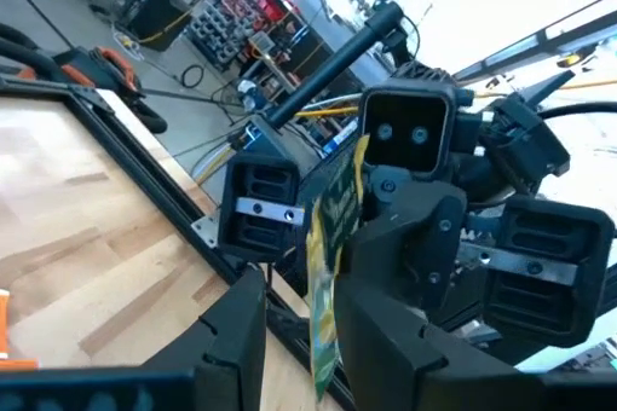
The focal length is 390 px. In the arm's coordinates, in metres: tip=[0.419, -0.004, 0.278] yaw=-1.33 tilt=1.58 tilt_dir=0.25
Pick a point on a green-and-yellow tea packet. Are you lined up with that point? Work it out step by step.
Green-and-yellow tea packet: at (329, 261)
Going straight down, the gripper lands at: (305, 289)
Offset right in the picture: about 0.002 m
Offset up in the picture: about 0.009 m
Picture right, in the arm's axes = (cos(yaw), sin(yaw)) = (cos(-1.33), sin(-1.33)) = (0.238, -0.971)
Picture up, in the arm's axes = (-sin(yaw), cos(yaw)) = (0.971, 0.238)
Move = offset right * picture right + offset up * picture up = 0.002 * (0.238, -0.971) + 0.009 * (0.971, 0.238) = (0.009, 0.000) m
Target = tip + move = (0.419, -0.004) + (0.009, 0.000) = (0.428, -0.004) m
Distance to move = sqrt(0.009^2 + 0.000^2) = 0.009 m
Lined up (within 0.02 m)? 0.009 < 0.02, so yes
